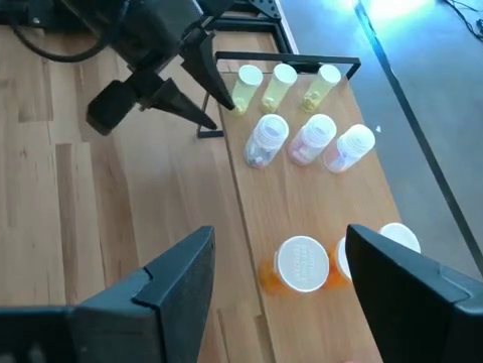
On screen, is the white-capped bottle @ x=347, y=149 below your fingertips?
No.
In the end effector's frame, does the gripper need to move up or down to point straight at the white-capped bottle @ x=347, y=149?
Down.
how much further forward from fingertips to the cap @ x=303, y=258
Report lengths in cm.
Around 13.3 cm.
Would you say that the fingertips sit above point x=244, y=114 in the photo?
No.
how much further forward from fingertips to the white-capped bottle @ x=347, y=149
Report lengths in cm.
Around 24.9 cm.
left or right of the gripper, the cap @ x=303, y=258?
Right.
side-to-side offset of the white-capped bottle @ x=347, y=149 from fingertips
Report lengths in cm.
9.0 cm to the right.
